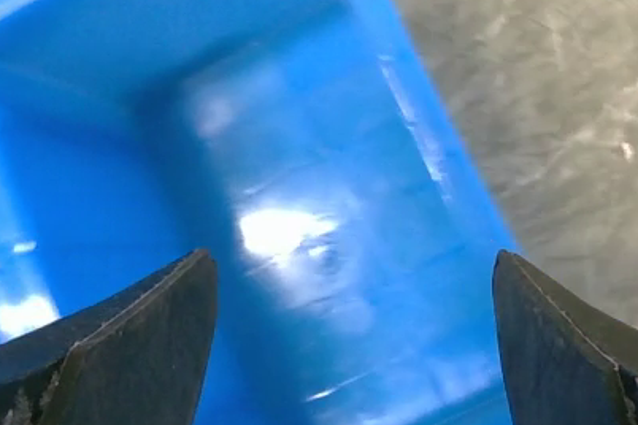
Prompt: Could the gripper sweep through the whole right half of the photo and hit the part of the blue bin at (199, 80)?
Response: No

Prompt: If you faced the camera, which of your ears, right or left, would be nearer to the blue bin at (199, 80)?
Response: Right

